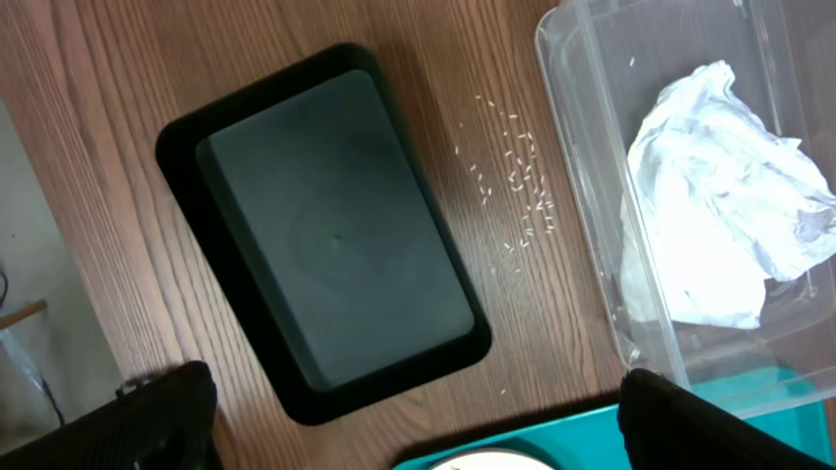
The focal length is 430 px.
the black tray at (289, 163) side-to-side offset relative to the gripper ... 4 inches to the left.
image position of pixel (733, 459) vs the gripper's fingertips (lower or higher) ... Lower.
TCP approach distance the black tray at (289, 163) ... 11 inches.
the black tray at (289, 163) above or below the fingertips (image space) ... Above.
